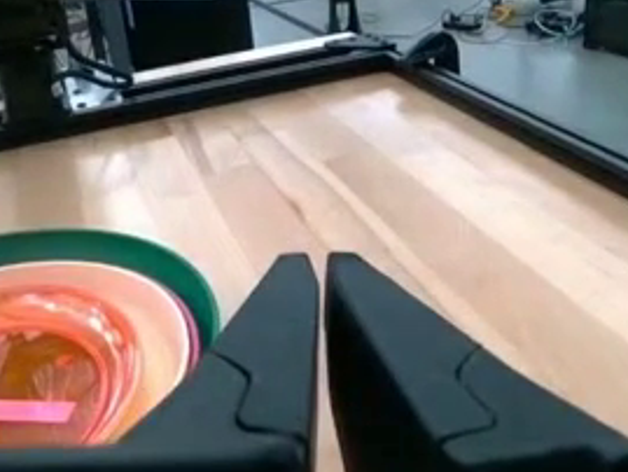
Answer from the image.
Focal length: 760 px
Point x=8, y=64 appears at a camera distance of 67.5 cm.
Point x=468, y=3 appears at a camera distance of 390.1 cm.
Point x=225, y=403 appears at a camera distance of 6.5 cm.
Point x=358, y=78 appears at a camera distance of 77.8 cm.
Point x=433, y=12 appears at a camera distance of 382.4 cm.
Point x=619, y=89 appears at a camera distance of 292.5 cm.
